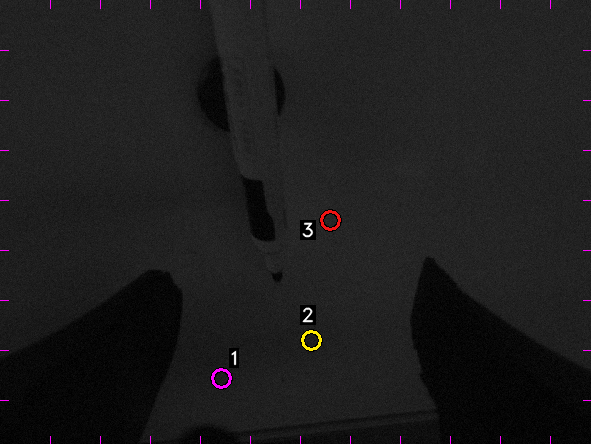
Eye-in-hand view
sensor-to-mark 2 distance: 10 inches
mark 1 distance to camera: 11 inches
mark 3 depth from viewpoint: 8 inches
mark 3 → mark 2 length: 4 inches
